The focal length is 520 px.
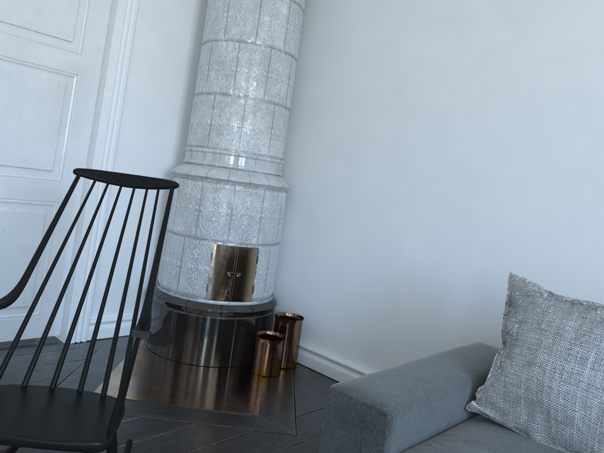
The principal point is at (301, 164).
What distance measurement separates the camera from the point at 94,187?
2934 mm

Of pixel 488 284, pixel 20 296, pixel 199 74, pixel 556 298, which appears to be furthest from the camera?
pixel 199 74

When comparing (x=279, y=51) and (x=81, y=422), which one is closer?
(x=81, y=422)

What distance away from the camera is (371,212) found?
2.90m

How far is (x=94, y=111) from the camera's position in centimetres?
298

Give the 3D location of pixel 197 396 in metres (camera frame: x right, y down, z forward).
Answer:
(-0.49, 1.09, 2.44)

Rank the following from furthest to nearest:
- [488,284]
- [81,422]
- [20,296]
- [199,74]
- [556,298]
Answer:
[199,74] > [20,296] > [488,284] > [556,298] > [81,422]

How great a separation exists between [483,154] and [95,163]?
208cm

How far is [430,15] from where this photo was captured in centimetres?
280

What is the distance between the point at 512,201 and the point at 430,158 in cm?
48

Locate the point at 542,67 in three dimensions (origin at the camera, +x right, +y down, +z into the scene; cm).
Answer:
(109, -44, 236)

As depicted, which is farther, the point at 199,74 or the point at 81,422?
the point at 199,74

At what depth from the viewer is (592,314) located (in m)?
1.63

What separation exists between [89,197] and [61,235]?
10.2 inches

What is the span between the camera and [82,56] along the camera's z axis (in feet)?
9.55

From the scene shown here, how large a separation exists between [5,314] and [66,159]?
2.84 feet

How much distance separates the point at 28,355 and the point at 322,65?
2303 millimetres

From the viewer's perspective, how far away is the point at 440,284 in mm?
2566

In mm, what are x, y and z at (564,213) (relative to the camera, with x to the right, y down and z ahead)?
(1125, 208, 2223)

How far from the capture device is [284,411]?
2.41m

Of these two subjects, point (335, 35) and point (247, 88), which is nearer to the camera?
point (247, 88)

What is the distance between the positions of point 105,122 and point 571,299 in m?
2.46

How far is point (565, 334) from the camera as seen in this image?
1597 millimetres
